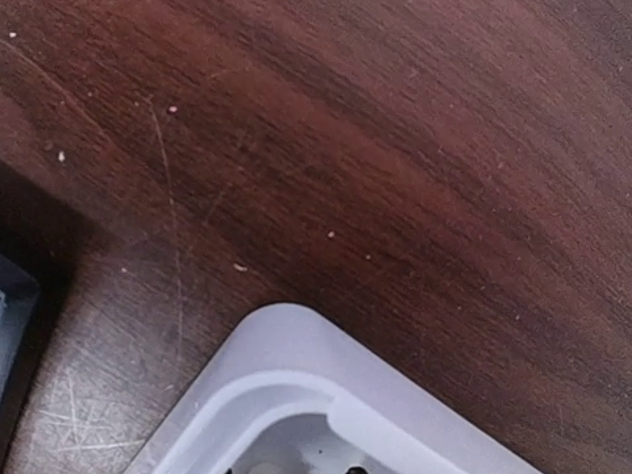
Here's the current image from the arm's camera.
Operator: how about point x=494, y=345, is it farther than 5 centimetres from the camera
True or false?
Robot: true
Operator: Give the depth of point x=581, y=8 relative to the camera. Roughly is fine. Say it as you would aloud.
Robot: nine centimetres
Operator: Determine the additional camera distance of point x=562, y=208 over point x=11, y=361. Roughly is fine. Say it as you would aloud.
Robot: two centimetres
Operator: What's the depth of point x=57, y=323 in this frame? Roughly is fine. Say it as you would aloud.
Robot: nine centimetres
Operator: i need the depth for point x=498, y=95
Roughly is fine. Say it as you would aloud.
Robot: nine centimetres
Operator: distance from camera to point x=404, y=0? Roughly is fine. Say it as you would aloud.
Robot: nine centimetres
